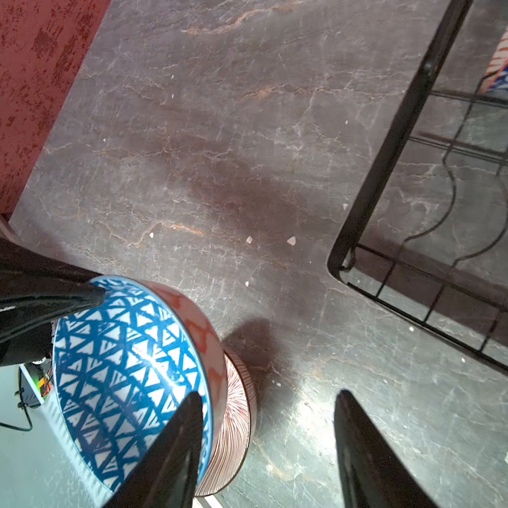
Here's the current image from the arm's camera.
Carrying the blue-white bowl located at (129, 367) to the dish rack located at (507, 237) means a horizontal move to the right in the frame.
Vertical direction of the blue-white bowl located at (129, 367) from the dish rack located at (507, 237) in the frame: down
